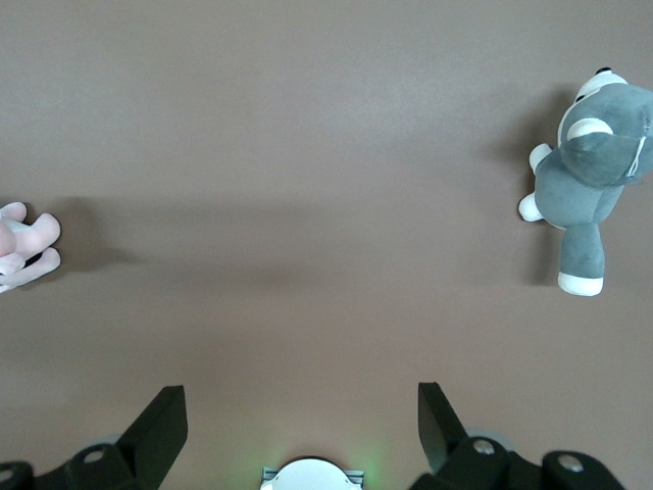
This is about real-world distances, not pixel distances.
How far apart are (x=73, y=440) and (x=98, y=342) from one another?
20.7 cm

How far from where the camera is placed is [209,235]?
1.994 ft

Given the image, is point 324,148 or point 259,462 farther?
point 259,462

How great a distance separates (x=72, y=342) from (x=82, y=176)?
28.2 cm

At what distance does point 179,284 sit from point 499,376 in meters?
0.544

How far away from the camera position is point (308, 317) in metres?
0.636

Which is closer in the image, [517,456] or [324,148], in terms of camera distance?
[517,456]

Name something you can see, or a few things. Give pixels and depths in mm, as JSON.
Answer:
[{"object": "husky", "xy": [588, 175], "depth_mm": 456}]

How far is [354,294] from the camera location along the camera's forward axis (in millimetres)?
624

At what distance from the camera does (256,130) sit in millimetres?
569

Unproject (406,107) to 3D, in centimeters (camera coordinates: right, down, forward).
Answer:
(10.9, -19.6, 55.6)

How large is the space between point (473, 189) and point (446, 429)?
516 mm

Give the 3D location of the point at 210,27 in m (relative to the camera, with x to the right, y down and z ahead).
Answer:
(-0.163, -0.302, 0.538)

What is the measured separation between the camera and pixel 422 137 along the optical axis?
56.5 centimetres

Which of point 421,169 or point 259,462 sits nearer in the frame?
point 421,169

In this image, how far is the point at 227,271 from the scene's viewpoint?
621 millimetres

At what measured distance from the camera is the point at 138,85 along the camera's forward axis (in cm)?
55.8

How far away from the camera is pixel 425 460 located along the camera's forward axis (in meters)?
0.693
